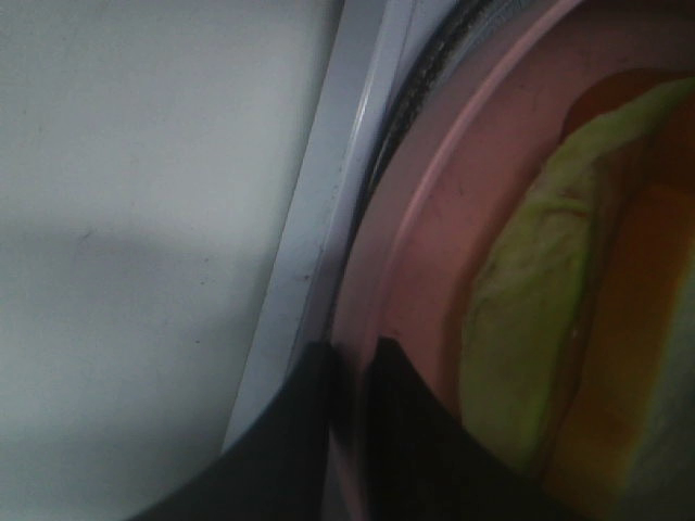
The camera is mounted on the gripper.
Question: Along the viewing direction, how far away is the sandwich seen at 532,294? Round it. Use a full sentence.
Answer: Seen from the camera, the sandwich seen at 532,294 lies at a depth of 6 inches.

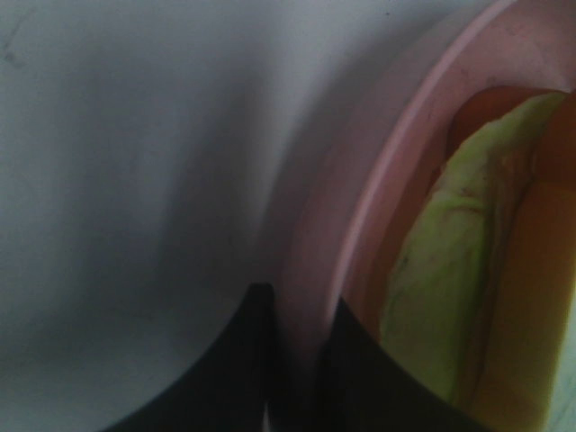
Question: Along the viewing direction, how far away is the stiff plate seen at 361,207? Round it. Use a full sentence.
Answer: Seen from the camera, the stiff plate seen at 361,207 lies at a depth of 3 inches.

